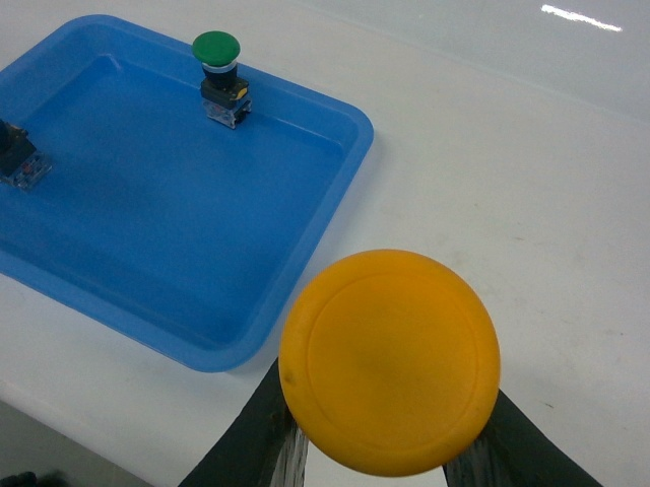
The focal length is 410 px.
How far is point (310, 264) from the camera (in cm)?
32.9
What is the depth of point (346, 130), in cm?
37.4
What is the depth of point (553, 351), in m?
0.31
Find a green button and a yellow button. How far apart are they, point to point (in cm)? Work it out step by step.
Green button: at (215, 48), depth: about 32.6 cm
Yellow button: at (389, 347), depth: about 6.9 cm
Difference in the image plane: about 20.9 cm
Depth difference = 32.6 - 6.9 = 25.7 cm
Straight-line distance = sqrt(difference in the image plane^2 + depth difference^2) = sqrt(20.9^2 + 25.7^2) = 33.1 cm
